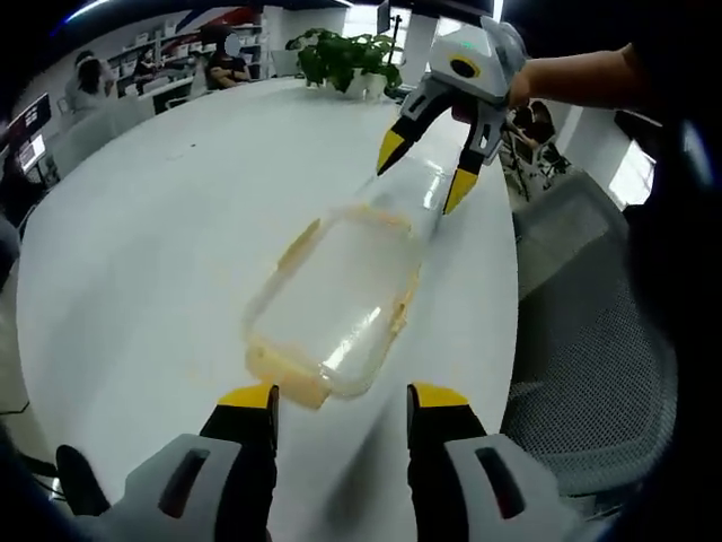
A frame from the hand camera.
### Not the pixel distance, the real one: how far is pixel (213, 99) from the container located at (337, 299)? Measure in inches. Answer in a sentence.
The distance separating pixel (213, 99) and the container located at (337, 299) is roughly 38 in.

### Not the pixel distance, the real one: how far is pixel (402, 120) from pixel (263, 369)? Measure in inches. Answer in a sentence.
The distance separating pixel (402, 120) and pixel (263, 369) is roughly 10 in.

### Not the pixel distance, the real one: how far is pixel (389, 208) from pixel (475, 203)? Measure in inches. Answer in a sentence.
The distance separating pixel (389, 208) and pixel (475, 203) is roughly 6 in.

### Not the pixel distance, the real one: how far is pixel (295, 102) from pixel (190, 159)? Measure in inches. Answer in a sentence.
The distance separating pixel (295, 102) and pixel (190, 159) is roughly 17 in.

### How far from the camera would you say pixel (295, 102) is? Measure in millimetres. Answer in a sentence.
Looking through the camera, pixel (295, 102) is about 571 mm away.

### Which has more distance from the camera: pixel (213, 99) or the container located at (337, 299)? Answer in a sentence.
As for the container located at (337, 299) and pixel (213, 99), the farther away is pixel (213, 99).

